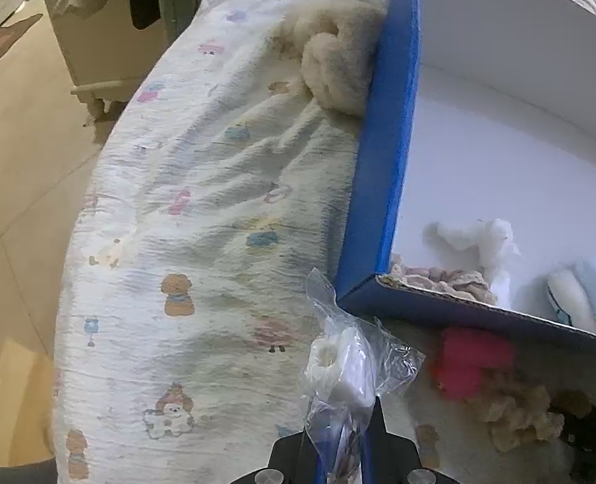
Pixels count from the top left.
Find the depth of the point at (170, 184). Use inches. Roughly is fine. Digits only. 10
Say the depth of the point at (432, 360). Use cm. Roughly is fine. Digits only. 20
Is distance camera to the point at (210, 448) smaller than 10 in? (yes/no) Yes.
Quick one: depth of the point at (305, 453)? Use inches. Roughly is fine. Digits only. 3
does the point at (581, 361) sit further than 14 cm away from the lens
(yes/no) Yes.
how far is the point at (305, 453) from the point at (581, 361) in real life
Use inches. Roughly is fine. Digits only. 10
